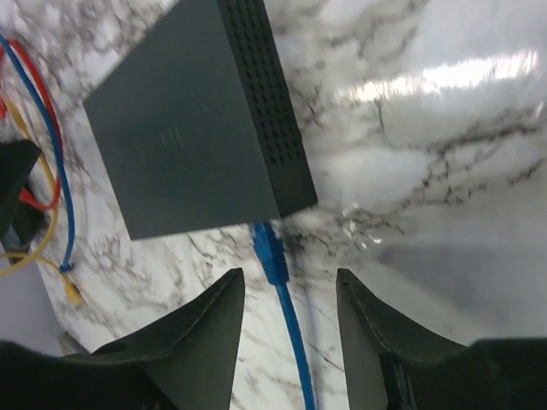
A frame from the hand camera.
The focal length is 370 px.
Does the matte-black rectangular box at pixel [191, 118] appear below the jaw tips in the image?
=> No.
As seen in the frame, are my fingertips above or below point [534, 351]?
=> In the frame, the fingertips are above point [534, 351].
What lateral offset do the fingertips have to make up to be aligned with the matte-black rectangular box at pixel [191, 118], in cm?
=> Just about 4.5 cm left.
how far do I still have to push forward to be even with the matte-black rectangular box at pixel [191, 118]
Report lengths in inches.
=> Estimated 2.6 in.
